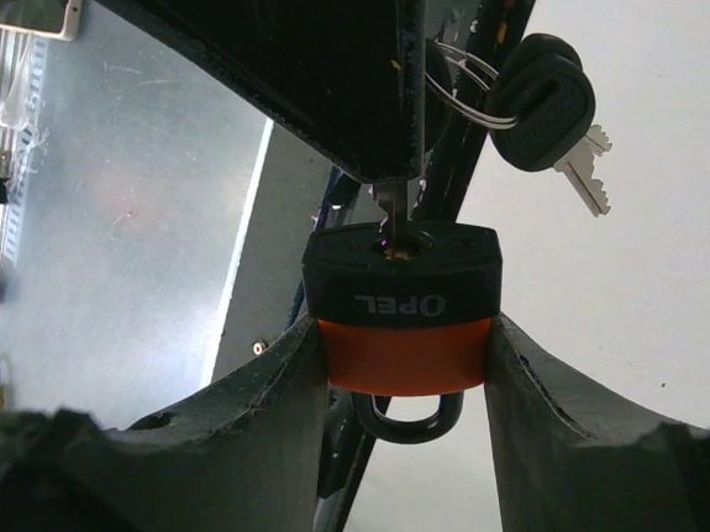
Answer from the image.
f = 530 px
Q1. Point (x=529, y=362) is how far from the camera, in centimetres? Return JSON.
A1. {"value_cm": 10.1}

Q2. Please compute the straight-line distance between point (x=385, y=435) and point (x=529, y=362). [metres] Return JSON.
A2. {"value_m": 0.066}

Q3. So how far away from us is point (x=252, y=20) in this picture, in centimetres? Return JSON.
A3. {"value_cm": 7.8}

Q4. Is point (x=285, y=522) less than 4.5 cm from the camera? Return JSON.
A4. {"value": false}

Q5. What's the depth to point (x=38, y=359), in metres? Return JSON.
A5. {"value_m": 0.573}

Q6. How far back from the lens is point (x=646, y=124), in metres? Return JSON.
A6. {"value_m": 0.206}

